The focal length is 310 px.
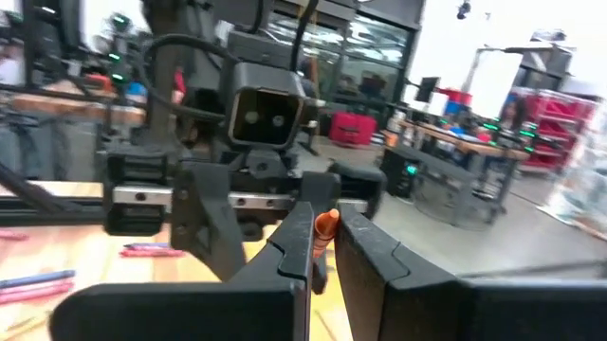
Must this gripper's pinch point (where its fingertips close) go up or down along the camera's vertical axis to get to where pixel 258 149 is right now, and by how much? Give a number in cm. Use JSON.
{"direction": "up", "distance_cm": 3.2}

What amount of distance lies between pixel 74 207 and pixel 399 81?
5.777 meters

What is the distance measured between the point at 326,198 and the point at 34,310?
0.384 meters

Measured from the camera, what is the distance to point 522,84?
13.587 ft

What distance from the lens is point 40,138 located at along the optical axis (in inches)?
57.68

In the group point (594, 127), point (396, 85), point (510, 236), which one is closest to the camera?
point (510, 236)

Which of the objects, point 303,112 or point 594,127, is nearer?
point 303,112

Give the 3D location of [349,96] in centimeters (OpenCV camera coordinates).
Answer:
(85.4, -128.5, 554.0)

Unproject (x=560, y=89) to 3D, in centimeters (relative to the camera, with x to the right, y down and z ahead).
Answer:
(359.8, -109.0, 425.2)

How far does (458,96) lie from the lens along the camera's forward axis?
3.626 m

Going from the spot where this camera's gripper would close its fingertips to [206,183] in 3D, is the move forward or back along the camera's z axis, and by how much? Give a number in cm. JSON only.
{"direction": "forward", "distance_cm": 6.1}

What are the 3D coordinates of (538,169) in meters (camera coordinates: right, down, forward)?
(3.967, 0.023, 5.126)

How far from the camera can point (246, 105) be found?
0.651 ft

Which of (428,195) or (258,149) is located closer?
(258,149)

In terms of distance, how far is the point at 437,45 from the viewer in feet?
16.445

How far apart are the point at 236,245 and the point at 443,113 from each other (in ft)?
12.644

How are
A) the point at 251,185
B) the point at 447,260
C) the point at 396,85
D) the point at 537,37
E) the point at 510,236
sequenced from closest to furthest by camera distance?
the point at 251,185 < the point at 447,260 < the point at 510,236 < the point at 537,37 < the point at 396,85

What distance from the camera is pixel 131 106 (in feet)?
4.698

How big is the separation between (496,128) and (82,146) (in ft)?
12.014

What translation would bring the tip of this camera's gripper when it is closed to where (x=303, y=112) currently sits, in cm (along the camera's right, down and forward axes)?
(-1.0, -5.6, 10.1)

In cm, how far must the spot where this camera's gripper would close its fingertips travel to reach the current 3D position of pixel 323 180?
9.0

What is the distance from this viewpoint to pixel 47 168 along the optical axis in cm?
148.2

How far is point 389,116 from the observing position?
18.680ft

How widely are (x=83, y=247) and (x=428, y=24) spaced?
585.3 centimetres

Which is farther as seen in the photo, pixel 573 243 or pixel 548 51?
pixel 548 51

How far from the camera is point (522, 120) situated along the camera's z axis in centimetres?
348.1

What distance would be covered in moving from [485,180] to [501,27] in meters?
2.429
